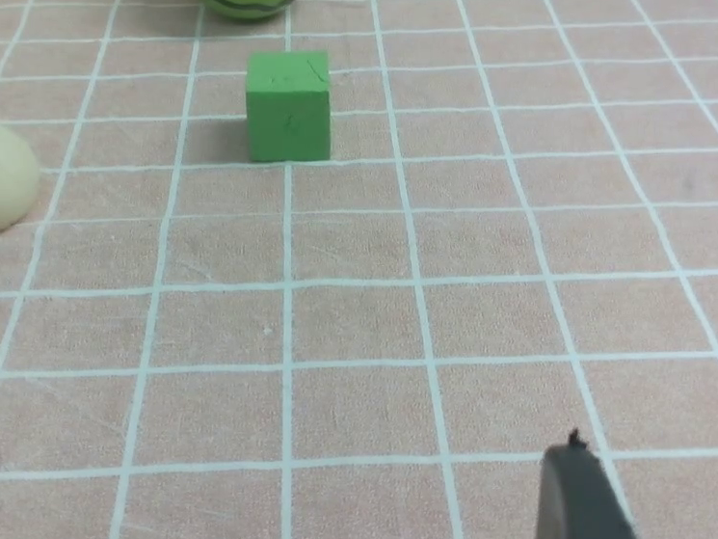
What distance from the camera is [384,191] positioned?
367 millimetres

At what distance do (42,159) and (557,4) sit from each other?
29.1 centimetres

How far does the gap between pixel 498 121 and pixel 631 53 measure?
9.6cm

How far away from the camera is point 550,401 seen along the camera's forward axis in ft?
0.93

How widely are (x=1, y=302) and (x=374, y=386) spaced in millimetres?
139

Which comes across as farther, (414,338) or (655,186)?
(655,186)

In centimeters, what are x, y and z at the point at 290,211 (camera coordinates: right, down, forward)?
(-2.8, -2.4, 35.5)

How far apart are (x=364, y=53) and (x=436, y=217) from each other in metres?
0.14

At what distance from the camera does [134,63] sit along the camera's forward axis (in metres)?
0.44

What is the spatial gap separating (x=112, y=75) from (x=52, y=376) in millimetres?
200

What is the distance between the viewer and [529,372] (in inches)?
11.52

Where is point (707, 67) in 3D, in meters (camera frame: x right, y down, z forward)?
(0.172, -0.099, 0.444)

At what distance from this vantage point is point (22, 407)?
27.6cm

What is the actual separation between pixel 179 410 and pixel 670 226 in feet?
0.67

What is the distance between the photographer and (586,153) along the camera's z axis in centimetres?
38.8

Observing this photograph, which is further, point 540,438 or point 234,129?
point 234,129

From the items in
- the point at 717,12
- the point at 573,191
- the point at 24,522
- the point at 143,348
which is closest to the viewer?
the point at 24,522

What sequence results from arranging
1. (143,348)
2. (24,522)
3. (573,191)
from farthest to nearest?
(573,191), (143,348), (24,522)

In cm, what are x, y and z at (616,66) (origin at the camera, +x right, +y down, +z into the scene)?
(12.8, -10.1, 44.6)

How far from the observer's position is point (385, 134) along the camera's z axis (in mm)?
398

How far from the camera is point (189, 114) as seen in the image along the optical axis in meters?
0.41

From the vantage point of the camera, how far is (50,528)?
0.24 meters

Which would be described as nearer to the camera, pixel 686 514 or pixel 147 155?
pixel 686 514
